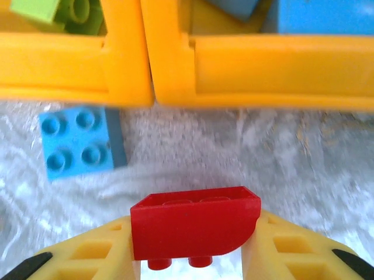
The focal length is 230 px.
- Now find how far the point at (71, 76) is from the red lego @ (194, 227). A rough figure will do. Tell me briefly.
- About 3 in, straight-line.
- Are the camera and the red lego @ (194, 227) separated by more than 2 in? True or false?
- true
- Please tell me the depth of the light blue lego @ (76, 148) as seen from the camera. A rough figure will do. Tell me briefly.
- I'd estimate 4 in.
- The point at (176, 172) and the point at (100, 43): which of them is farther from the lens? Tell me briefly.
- The point at (176, 172) is further away.
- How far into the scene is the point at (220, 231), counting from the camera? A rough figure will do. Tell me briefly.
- It's roughly 3 in from the lens.
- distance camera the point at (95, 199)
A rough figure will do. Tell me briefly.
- Somewhere near 5 in.
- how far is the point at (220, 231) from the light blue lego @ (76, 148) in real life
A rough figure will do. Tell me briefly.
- The distance is about 3 in.
